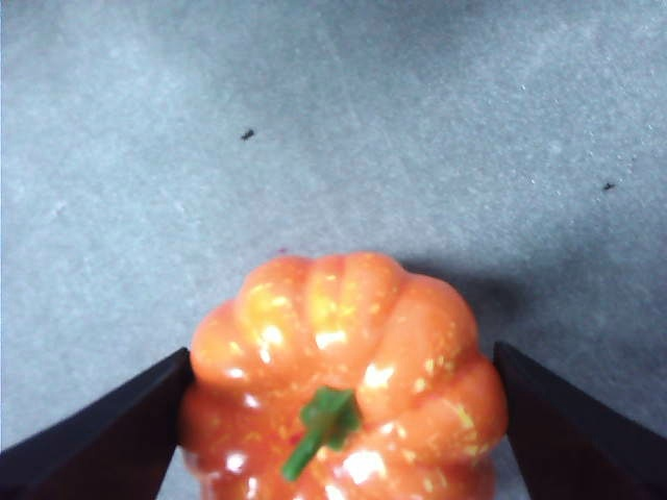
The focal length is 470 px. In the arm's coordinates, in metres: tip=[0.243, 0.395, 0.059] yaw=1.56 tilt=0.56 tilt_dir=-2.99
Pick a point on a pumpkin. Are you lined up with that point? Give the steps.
Pumpkin: pixel (345, 380)
Where the gripper would land: (345, 361)
Gap right in the image ~ 0.002 m
Gap up in the image ~ -0.003 m
Image right, in the arm's axes = (cos(yaw), sin(yaw)) = (cos(1.56), sin(1.56)) = (0.011, 1.000)
Image up, in the arm's axes = (-sin(yaw), cos(yaw)) = (-1.000, 0.011)
Move = gap right * image right + gap up * image up = 0.002 * (0.011, 1.000) + (-0.003) * (-1.000, 0.011) = (0.003, 0.002) m
New position = tip + move = (0.243, 0.395) + (0.003, 0.002) = (0.246, 0.397) m
Distance to move = sqrt(0.003**2 + 0.002**2) = 0.004 m
Lined up (within 0.02 m)? 0.004 < 0.02, so yes
